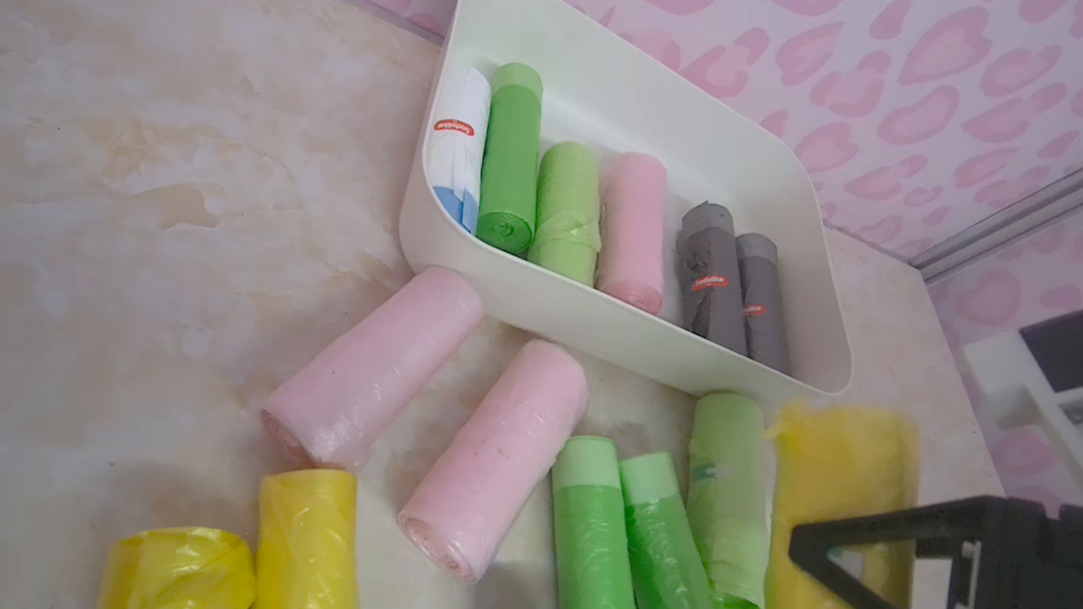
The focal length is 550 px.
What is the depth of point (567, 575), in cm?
30.4
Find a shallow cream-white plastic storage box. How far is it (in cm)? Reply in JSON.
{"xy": [620, 104], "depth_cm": 49.5}
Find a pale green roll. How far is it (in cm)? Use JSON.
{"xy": [728, 444], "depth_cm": 37.8}
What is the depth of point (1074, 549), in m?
0.174
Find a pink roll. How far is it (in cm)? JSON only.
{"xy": [457, 518], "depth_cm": 26.4}
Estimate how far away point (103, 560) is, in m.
0.235
